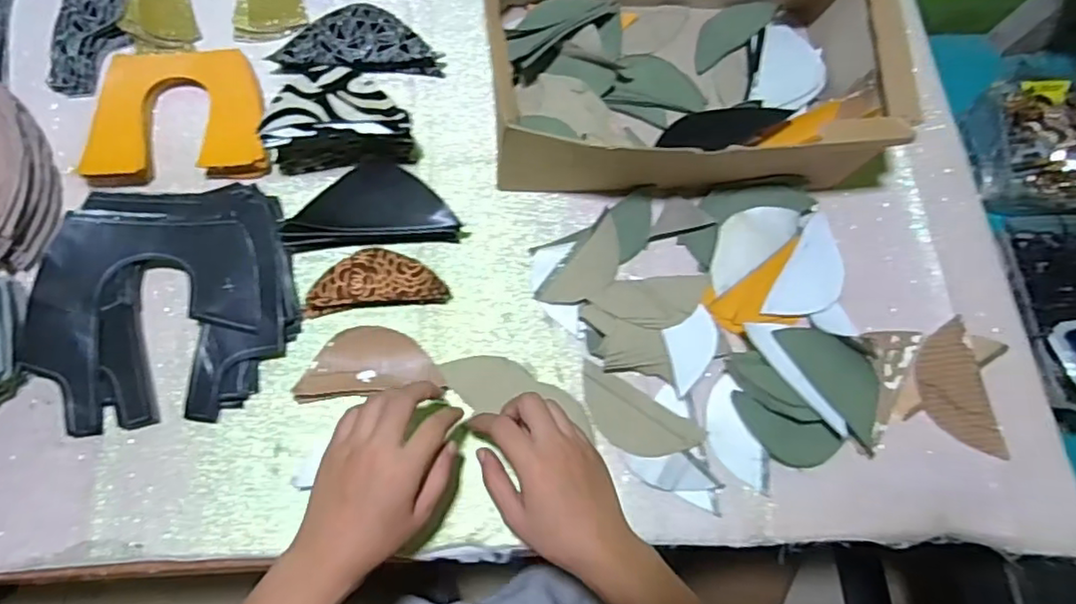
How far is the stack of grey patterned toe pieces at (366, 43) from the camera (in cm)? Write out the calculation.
Edges: (268, 59), (441, 60)
Real size ≈ 16.8 cm
Size in the image = √((441 - 268)² + (60 - 59)²) = 173 px
Focal length ≈ 620 px
Depth = focal length × real size / size in the image = 620 × 16.8 / 173 = 60.2 cm
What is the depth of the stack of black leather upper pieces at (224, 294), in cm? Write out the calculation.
Edges: (22, 322), (300, 322)
Real size ≈ 22.9 cm
Size in the image = 300 - 22 = 278 px
Depth = focal length × real size / size in the image = 620 × 22.9 / 278 = 51.1 cm
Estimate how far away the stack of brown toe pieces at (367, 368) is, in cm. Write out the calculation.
Edges: (292, 390), (440, 373)
Real size ≈ 12.4 cm
Size in the image = √((440 - 292)² + (390 - 373)²) = 149 px
Depth = focal length × real size / size in the image = 620 × 12.4 / 149 = 51.6 cm
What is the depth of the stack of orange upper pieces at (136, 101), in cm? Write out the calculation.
Edges: (79, 160), (269, 160)
Real size ≈ 17.3 cm
Size in the image = 269 - 79 = 190 px
Depth = focal length × real size / size in the image = 620 × 17.3 / 190 = 56.5 cm
